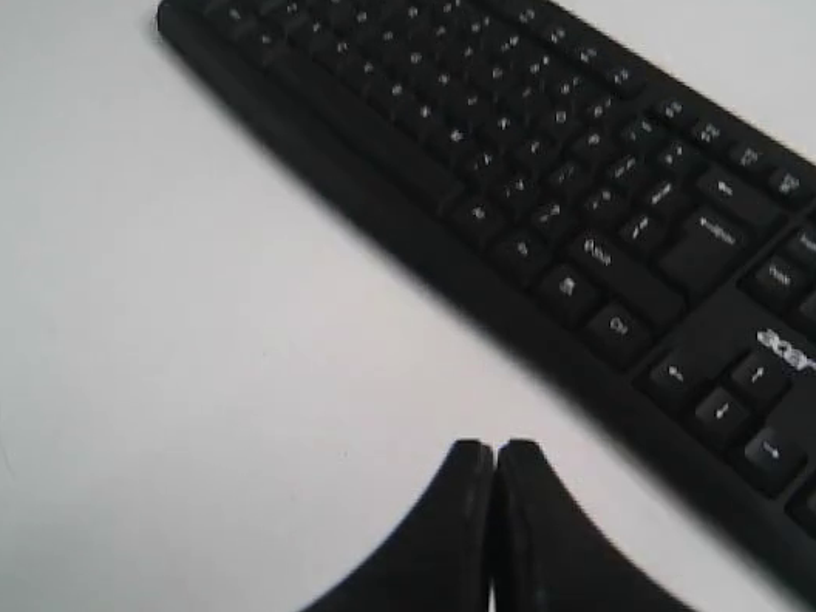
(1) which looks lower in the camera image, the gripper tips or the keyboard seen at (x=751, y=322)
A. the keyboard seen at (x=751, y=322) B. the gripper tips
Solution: B.
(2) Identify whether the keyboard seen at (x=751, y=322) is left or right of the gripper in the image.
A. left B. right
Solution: B.
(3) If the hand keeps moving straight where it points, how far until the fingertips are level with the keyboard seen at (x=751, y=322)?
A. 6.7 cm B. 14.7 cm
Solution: B.
